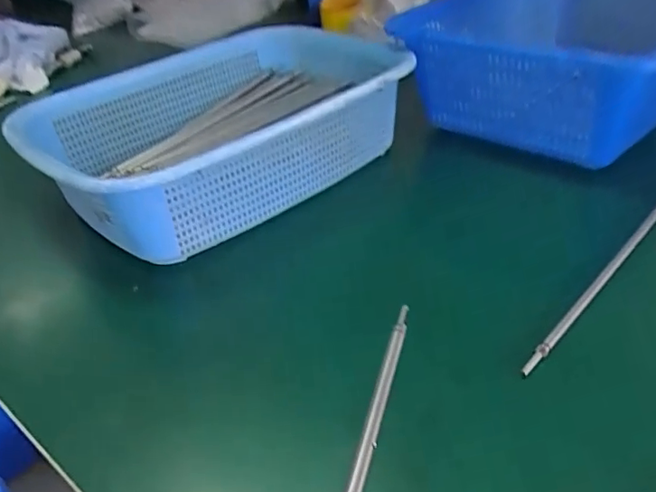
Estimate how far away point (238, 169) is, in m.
0.492
